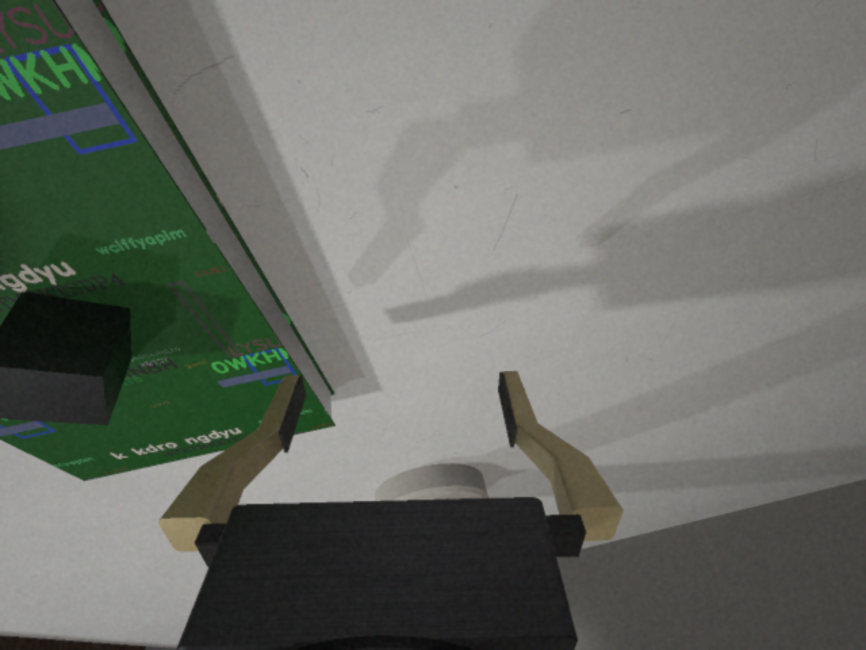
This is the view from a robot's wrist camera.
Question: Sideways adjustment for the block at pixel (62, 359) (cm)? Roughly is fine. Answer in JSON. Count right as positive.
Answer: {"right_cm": -9}

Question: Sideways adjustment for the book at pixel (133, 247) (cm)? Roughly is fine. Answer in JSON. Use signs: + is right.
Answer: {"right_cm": -8}

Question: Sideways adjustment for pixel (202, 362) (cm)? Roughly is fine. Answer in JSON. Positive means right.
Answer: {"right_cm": -8}

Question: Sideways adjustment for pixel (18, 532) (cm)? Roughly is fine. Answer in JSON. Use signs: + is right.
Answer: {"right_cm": -27}

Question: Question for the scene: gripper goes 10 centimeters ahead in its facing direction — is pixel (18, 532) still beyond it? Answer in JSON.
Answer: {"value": false}

